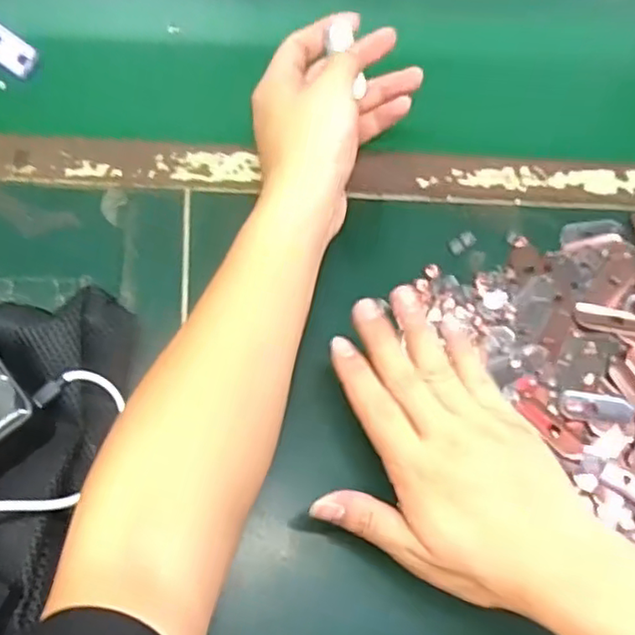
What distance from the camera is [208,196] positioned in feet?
1.548

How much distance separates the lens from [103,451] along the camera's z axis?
0.315 m

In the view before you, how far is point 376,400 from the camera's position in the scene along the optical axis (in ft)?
1.202

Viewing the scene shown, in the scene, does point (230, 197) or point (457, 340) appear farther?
point (230, 197)

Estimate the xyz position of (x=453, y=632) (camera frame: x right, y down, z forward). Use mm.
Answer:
(81, 189, 360)

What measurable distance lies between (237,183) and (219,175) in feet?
0.047

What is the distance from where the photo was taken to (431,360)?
38.5cm

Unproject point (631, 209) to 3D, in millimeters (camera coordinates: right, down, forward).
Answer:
(231, -76, 531)

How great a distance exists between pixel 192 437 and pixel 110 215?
206 millimetres

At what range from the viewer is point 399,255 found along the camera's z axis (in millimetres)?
492

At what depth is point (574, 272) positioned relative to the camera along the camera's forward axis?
0.488 m

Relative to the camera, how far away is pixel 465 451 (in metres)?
0.346

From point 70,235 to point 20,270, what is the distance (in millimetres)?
43

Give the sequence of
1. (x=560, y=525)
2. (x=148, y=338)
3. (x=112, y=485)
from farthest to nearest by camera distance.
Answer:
(x=148, y=338), (x=560, y=525), (x=112, y=485)

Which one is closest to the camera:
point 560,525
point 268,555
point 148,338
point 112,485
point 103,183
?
point 112,485

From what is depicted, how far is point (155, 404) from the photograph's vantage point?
33.1 centimetres

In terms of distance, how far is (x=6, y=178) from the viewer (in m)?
0.443

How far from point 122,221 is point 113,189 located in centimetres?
2.8

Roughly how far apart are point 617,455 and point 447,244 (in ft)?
0.608

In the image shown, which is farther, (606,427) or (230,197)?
(230,197)

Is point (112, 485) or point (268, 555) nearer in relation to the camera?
point (112, 485)

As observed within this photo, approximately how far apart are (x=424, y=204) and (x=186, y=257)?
18.7cm

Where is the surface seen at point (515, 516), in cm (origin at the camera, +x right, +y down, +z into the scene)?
(10.3, 10.6, 33.2)
